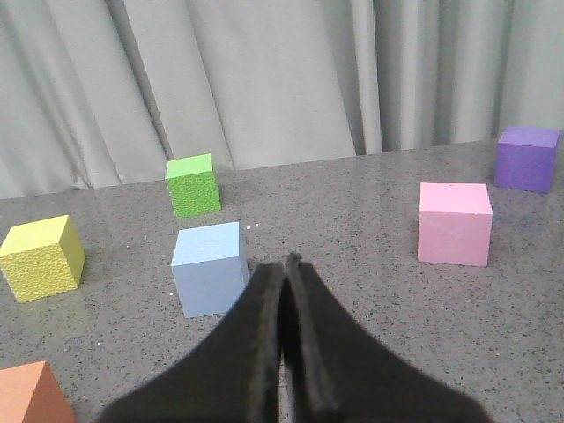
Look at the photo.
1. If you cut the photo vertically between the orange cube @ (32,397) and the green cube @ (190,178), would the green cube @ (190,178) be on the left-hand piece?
no
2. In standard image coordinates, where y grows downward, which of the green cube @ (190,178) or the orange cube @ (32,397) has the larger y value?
the orange cube
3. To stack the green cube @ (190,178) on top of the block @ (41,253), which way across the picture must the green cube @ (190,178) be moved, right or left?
left
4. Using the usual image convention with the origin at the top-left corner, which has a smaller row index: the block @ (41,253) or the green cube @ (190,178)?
the green cube
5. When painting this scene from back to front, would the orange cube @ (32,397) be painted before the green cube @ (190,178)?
no
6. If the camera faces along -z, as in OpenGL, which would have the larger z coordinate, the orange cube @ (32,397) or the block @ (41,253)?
the orange cube
